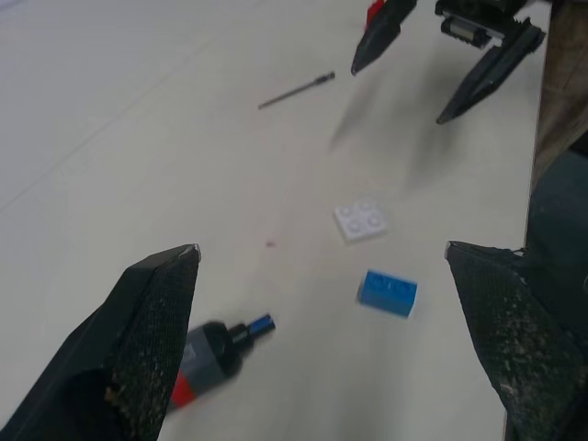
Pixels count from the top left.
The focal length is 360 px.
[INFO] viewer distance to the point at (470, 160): 12.6 inches
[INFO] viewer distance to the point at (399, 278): 9.0 inches
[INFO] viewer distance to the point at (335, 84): 15.9 inches
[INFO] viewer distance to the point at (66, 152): 14.0 inches
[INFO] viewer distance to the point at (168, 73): 17.6 inches
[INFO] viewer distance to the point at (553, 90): 28.0 inches
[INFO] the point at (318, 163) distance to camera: 12.8 inches
